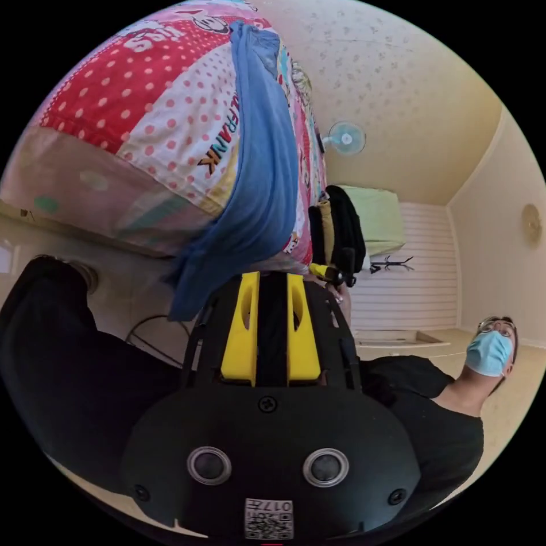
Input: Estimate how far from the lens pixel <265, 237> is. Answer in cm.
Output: ~27.0 centimetres.
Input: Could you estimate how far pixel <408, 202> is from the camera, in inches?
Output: ~76.6 inches.
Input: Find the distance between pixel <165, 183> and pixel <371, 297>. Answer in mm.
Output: ~2586 millimetres.
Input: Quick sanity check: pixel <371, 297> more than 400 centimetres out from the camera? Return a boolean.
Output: False
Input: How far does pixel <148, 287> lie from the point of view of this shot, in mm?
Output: ~580 millimetres.
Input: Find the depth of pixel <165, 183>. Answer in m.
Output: ~0.125 metres.
